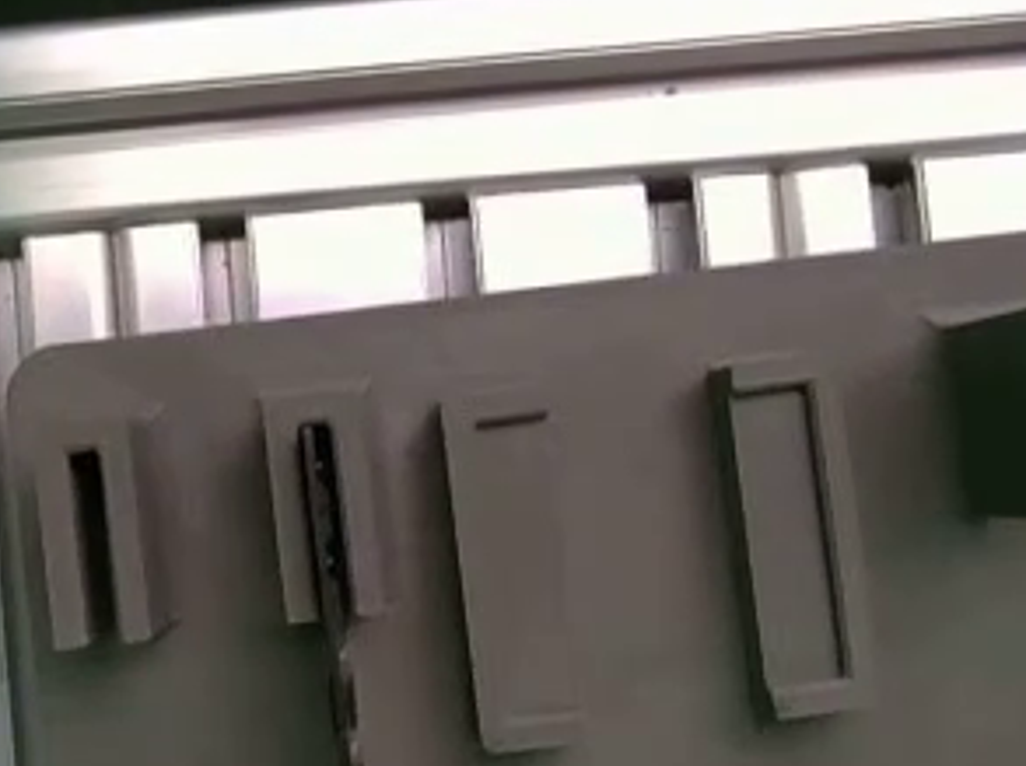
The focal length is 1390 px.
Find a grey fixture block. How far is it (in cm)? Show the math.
Pixel: (786, 466)
Edge pixels: (772, 357), (820, 714)
Span in the image = sqrt((820 - 772)**2 + (714 - 357)**2) = 360 px
Real span ~ 5.8 cm
Depth = focal length * real span / span in the image = 1390 * 5.8 / 360 = 22.4 cm
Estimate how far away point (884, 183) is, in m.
0.25
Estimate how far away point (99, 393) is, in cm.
23.8
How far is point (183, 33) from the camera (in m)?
0.24
